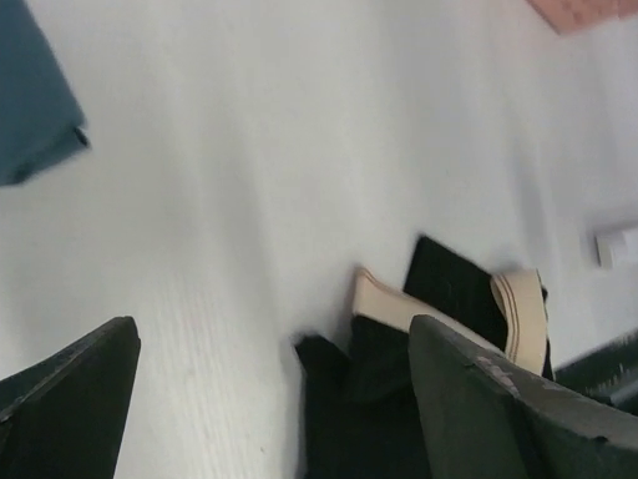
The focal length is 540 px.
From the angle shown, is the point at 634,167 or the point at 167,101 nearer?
the point at 167,101

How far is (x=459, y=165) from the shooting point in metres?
0.407

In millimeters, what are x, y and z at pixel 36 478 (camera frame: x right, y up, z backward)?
(-45, -38, -81)

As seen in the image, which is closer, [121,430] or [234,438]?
[121,430]

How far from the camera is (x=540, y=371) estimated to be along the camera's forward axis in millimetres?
402

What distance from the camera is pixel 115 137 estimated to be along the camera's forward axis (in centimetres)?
27.5

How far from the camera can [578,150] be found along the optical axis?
485 millimetres

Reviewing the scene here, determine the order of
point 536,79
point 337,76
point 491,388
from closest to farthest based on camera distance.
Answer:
point 491,388 < point 337,76 < point 536,79

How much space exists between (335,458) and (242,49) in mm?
245

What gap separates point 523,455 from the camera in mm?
80

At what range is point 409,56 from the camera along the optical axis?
0.389m

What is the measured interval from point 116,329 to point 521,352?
33.8cm

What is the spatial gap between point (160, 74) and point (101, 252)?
103 mm

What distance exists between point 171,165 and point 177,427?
0.142m

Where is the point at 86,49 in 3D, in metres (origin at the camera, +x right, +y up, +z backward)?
(-0.120, 0.098, -0.271)

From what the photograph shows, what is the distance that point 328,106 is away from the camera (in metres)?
0.349

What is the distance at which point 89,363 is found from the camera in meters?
0.106
